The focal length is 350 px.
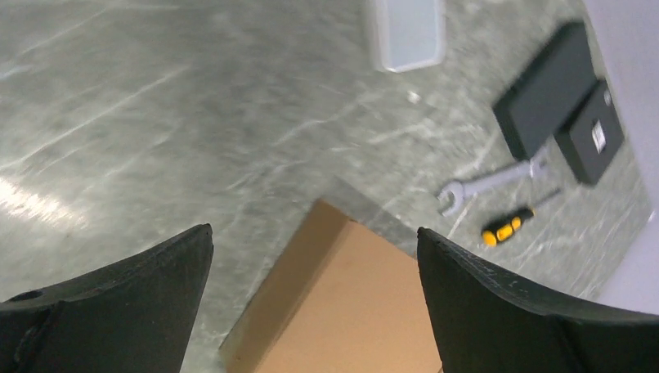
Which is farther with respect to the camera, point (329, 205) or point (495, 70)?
point (495, 70)

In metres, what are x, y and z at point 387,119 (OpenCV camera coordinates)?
(0.060, -0.069, 0.366)

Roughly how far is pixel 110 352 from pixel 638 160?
2.985ft

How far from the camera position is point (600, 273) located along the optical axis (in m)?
0.776

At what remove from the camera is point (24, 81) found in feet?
0.720

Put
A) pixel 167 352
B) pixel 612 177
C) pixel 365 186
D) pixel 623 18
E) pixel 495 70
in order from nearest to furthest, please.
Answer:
pixel 167 352 < pixel 365 186 < pixel 495 70 < pixel 623 18 < pixel 612 177

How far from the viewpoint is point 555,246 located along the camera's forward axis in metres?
0.631

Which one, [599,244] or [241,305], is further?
[599,244]

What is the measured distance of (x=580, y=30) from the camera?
1.452 ft

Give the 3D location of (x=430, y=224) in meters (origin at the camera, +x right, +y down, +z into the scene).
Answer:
(0.127, 0.048, 0.444)

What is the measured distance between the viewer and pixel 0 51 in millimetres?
211

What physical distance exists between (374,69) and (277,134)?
0.115 meters

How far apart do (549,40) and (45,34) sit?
1.714ft

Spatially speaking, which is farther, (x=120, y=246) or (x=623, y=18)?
(x=623, y=18)

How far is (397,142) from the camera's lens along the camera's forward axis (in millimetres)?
381

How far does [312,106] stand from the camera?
0.321 metres

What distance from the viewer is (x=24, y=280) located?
24.8 centimetres

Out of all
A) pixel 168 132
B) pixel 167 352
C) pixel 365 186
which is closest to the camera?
pixel 167 352

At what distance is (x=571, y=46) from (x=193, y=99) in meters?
0.456

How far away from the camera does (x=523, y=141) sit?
453 mm

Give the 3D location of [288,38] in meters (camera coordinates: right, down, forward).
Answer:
(-0.034, -0.123, 0.293)

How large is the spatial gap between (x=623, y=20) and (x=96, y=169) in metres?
0.634

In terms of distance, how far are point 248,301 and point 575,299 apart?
312mm
